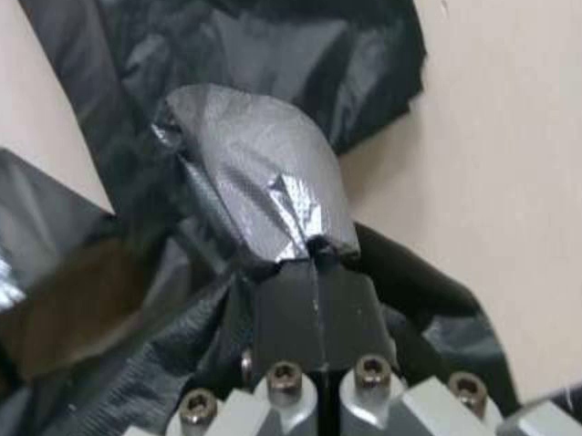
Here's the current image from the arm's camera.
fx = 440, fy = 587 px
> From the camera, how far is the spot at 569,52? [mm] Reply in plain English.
In this image, the depth of the spot at 569,52 is roughly 413 mm.
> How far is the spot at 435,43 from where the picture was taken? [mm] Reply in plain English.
The estimated depth of the spot at 435,43 from the camera is 423 mm.
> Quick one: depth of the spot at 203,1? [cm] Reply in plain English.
The estimated depth of the spot at 203,1 from the camera is 37.5 cm.
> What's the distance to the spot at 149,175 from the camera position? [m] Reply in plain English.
The estimated depth of the spot at 149,175 from the camera is 0.407 m.
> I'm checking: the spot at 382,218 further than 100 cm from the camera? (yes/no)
no
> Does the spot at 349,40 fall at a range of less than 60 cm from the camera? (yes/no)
yes
